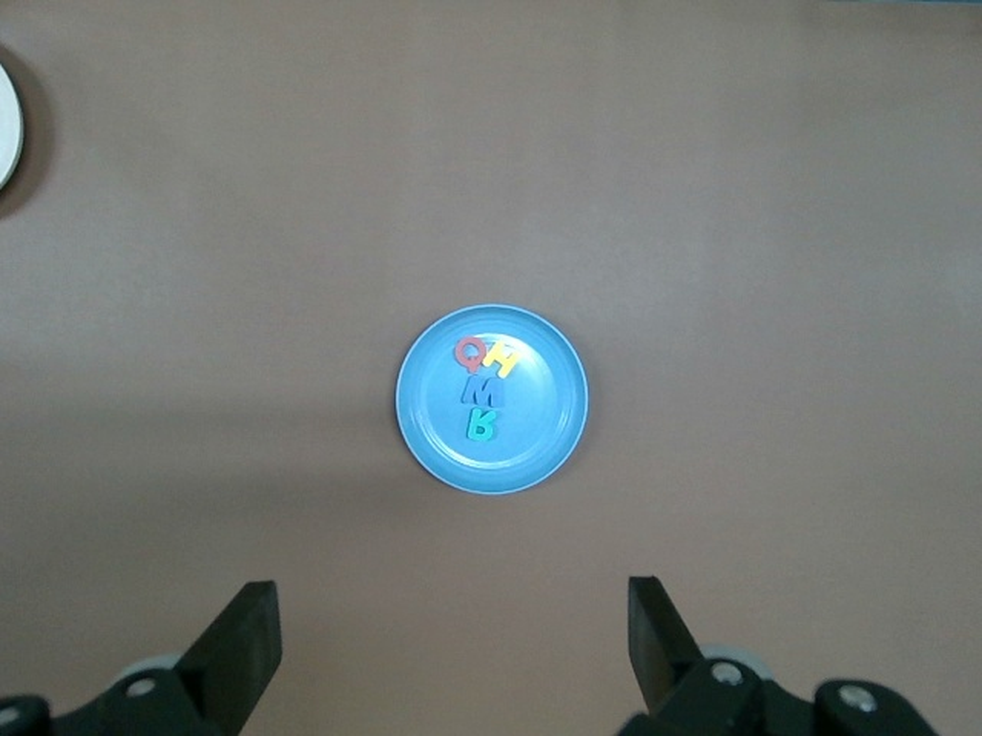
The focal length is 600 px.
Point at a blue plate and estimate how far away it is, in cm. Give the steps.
Location: (493, 379)
Edge pixels: (396, 399), (586, 399)
Span in the image = 586 - 396 = 190 px
Physical span ≈ 19.6 cm
Depth = focal length * physical span / span in the image = 600 * 19.6 / 190 = 61.9 cm
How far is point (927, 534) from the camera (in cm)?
65.4
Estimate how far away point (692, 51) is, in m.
0.617
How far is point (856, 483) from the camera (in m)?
0.648
